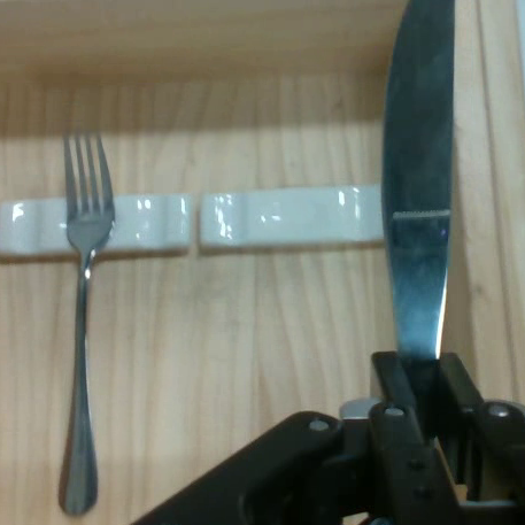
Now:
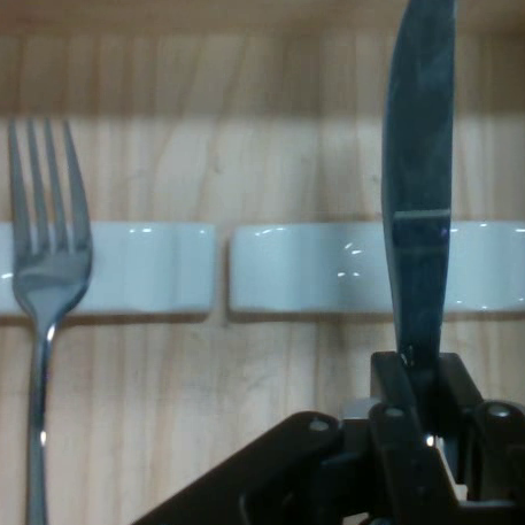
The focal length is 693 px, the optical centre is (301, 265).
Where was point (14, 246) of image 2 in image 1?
[67, 211]
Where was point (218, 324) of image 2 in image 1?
[194, 257]
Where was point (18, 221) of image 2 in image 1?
[70, 194]
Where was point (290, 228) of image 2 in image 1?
[238, 195]
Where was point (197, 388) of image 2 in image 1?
[181, 297]
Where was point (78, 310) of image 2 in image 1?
[107, 247]
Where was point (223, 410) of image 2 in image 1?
[197, 310]
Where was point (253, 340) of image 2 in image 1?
[216, 266]
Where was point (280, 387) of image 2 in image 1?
[233, 295]
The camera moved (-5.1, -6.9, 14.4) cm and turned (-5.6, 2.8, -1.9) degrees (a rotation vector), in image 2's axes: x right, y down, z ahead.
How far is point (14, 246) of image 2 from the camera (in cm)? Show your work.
Match in image 1: (67, 211)
Lens distortion: small
With the camera's turn undone = (67, 211) rotated by (5.6, -2.8, 1.9) degrees = (28, 132)
Shift in y = 132 - 246 = -114 px
Pixels from centre = 132 - 265 = -133 px
Depth = (focal length × move down - pixels from centre × move ahead) / shift = (693 × (-6.9) - (-133) × 14.4) / (-114) = (-4781.7 - (-1915.2)) / (-114) = -2866.5 / (-114) = 25.1 cm
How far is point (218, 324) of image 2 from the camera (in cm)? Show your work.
Match in image 1: (194, 257)
Lens distortion: small
With the camera's turn undone = (194, 257) rotated by (5.6, -2.8, 1.9) degrees = (160, 184)
Shift in y = 184 - 324 = -140 px
Pixels from centre = 184 - 265 = -81 px
Depth = (focal length × move down - pixels from centre × move ahead) / shift = (693 × (-6.9) - (-81) × 14.4) / (-140) = (-4781.7 - (-1166.4)) / (-140) = -3615.3 / (-140) = 25.8 cm
